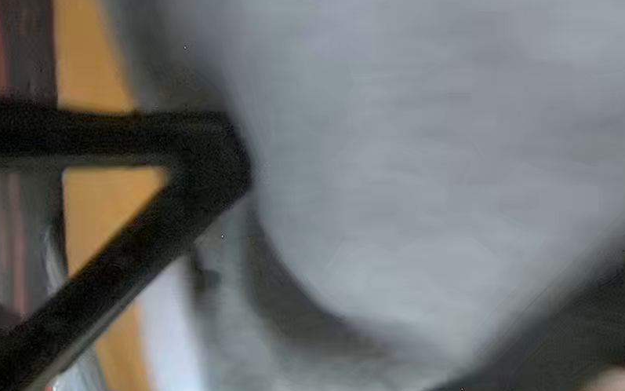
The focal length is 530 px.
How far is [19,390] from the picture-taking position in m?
0.116

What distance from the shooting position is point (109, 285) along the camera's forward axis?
12.0 cm

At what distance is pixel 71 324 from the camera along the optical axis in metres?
0.119

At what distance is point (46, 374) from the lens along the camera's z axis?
0.391 feet
